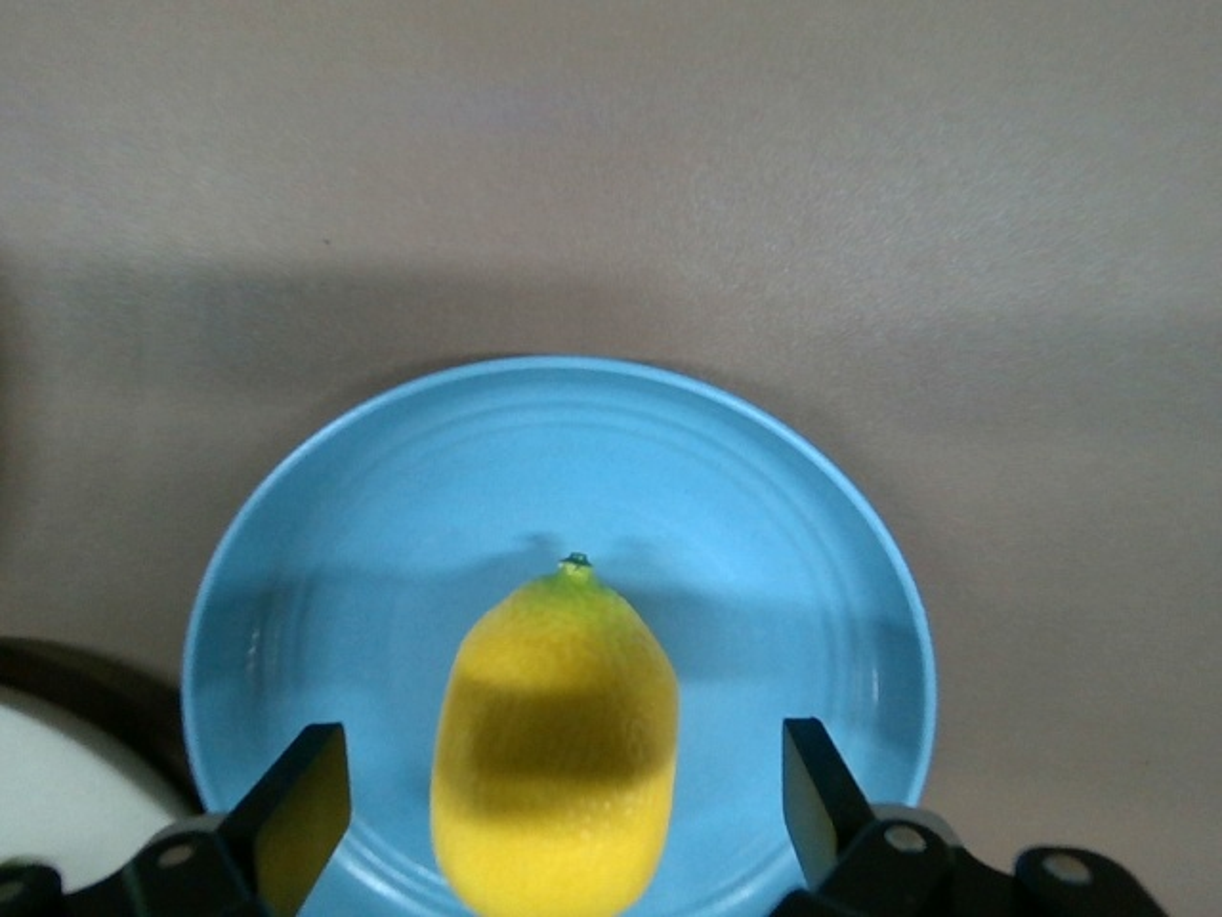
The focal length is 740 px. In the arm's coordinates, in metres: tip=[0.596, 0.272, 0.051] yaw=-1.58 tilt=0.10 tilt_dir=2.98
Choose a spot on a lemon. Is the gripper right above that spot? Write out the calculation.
Lemon: pixel (558, 736)
Spot straight below the gripper: (566, 730)
Offset right in the image ≈ -0.001 m
Offset up in the image ≈ 0.005 m
Image right, in the arm's axes = (cos(yaw), sin(yaw)) = (cos(-1.58), sin(-1.58)) = (-0.009, -1.000)
Image up, in the arm's axes = (-sin(yaw), cos(yaw)) = (1.000, -0.009)
Move = offset right × image right + offset up × image up = -0.001 × (-0.009, -1.000) + 0.005 × (1.000, -0.009) = (0.005, 0.001) m
Target = tip + move = (0.596, 0.272) + (0.005, 0.001) = (0.601, 0.273) m
Distance to move = √(0.005² + 0.001²) = 0.005 m
Lined up (within 0.02 m)? 0.005 < 0.02, so yes
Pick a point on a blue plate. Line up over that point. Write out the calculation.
Blue plate: pixel (447, 491)
Spot straight below the gripper: (566, 730)
Offset right in the image ≈ -0.032 m
Offset up in the image ≈ 0.045 m
Image right, in the arm's axes = (cos(yaw), sin(yaw)) = (cos(-1.58), sin(-1.58)) = (-0.009, -1.000)
Image up, in the arm's axes = (-sin(yaw), cos(yaw)) = (1.000, -0.009)
Move = offset right × image right + offset up × image up = -0.032 × (-0.009, -1.000) + 0.045 × (1.000, -0.009) = (0.045, 0.032) m
Target = tip + move = (0.596, 0.272) + (0.045, 0.032) = (0.641, 0.304) m
Distance to move = √(0.045² + 0.032²) = 0.055 m
Lined up before the move (within 0.02 m)? 0.055 ≥ 0.02, so no
